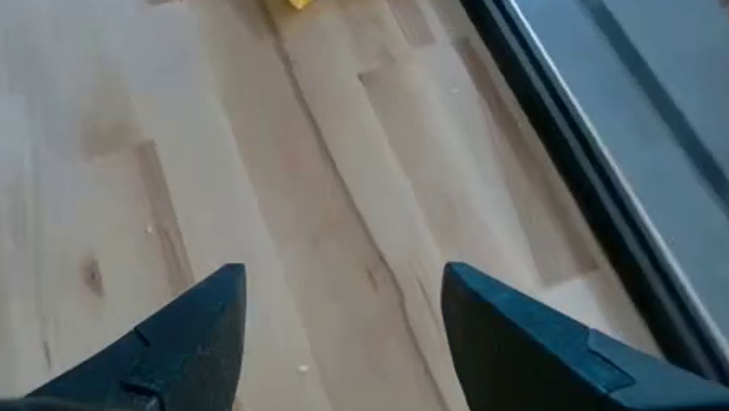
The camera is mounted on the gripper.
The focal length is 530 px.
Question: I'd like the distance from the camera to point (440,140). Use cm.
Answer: Roughly 33.3cm

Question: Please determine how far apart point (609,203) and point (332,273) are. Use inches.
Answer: Roughly 6.7in

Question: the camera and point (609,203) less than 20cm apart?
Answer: No

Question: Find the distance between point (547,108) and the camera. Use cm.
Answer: Roughly 34.4cm

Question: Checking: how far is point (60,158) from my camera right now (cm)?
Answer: Roughly 27.1cm

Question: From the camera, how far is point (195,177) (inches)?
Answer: Roughly 11.2in

